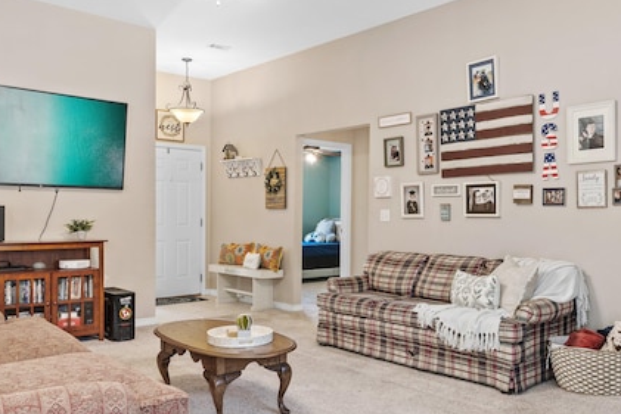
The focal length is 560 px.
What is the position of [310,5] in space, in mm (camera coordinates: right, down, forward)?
(8, -1830, 5138)

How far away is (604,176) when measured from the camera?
12.7ft

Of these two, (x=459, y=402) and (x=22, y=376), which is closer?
(x=22, y=376)

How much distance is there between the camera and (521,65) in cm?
442

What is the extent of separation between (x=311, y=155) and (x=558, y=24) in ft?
22.5

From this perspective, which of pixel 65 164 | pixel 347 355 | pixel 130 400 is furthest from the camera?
pixel 65 164

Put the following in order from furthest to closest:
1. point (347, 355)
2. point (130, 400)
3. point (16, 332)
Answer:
point (347, 355)
point (16, 332)
point (130, 400)

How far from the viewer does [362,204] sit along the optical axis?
7223 millimetres

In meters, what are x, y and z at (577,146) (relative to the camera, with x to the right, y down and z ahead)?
(1.98, -0.45, 4.03)

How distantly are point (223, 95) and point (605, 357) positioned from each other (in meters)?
6.03

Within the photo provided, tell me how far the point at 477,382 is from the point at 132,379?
235cm

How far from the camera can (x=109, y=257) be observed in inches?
226

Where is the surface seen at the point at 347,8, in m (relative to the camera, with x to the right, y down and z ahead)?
(0.35, -1.83, 5.19)

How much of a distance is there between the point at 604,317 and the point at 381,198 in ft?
7.93

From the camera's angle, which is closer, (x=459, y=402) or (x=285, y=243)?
(x=459, y=402)

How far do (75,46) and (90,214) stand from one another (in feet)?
5.21

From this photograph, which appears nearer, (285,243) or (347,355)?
(347,355)

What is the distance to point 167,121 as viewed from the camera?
773 cm

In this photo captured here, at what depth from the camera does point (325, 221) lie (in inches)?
413

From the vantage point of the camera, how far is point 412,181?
5336mm

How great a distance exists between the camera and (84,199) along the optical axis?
558cm

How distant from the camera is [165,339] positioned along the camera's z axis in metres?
3.37

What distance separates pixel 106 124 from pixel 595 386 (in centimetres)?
478
